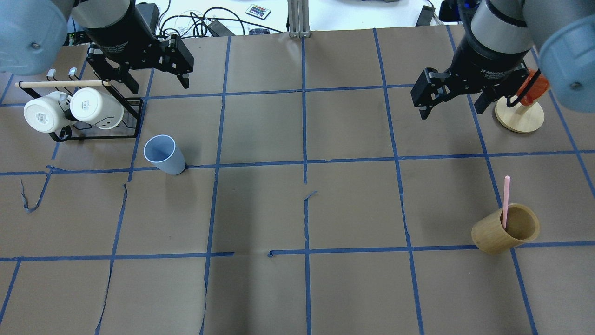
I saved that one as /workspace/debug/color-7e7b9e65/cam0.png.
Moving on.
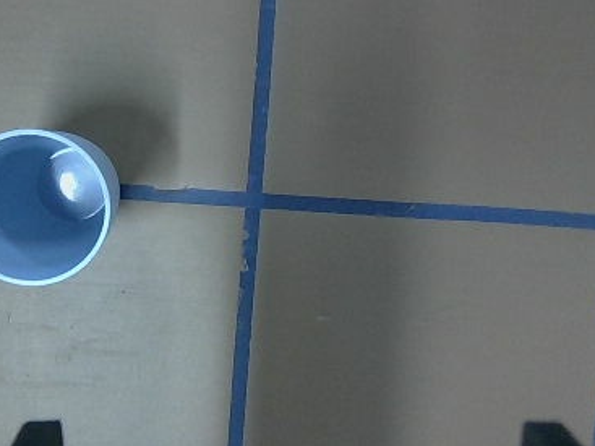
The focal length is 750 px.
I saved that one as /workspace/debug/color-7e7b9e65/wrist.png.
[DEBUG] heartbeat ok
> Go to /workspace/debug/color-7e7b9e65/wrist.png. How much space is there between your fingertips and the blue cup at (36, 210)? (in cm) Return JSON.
{"estimate_cm": 34.1}
